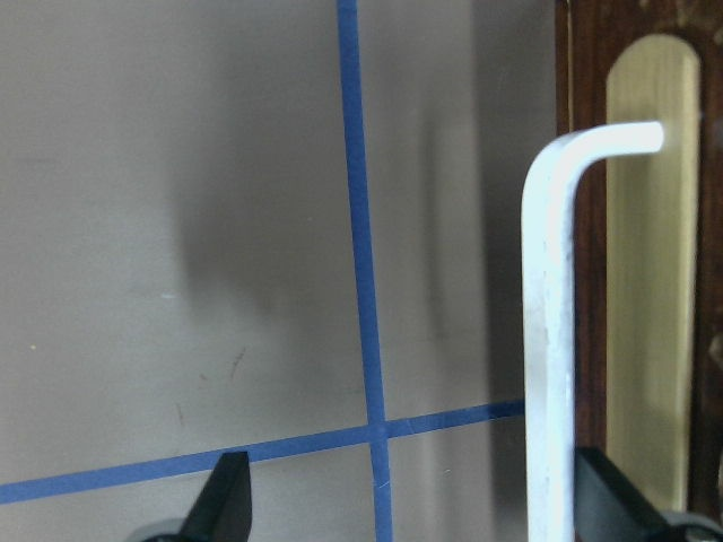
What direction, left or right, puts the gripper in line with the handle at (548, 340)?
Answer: right
